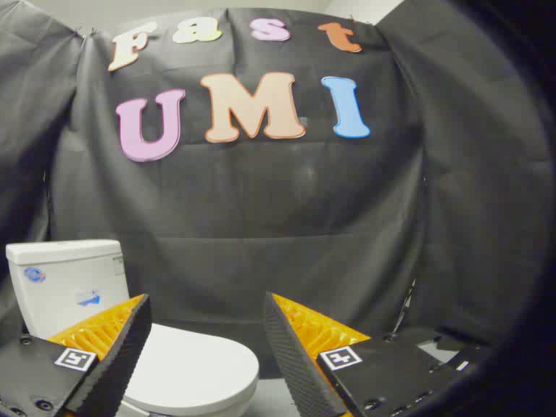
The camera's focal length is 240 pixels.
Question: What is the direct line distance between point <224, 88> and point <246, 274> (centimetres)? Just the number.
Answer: 77.1

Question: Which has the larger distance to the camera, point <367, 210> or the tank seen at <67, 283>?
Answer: point <367, 210>

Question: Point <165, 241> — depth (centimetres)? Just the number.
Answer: 76.1

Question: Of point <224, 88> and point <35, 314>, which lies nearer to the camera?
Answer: point <35, 314>

